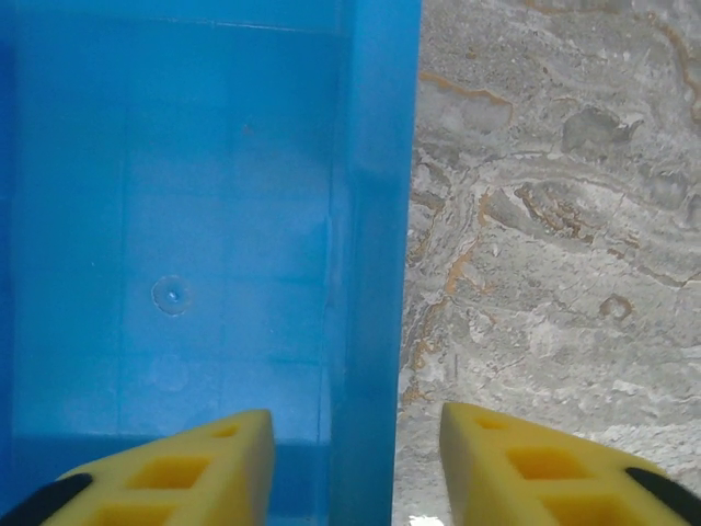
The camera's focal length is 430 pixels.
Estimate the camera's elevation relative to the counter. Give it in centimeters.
18
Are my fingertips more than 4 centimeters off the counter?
Yes.
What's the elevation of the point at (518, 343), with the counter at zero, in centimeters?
0
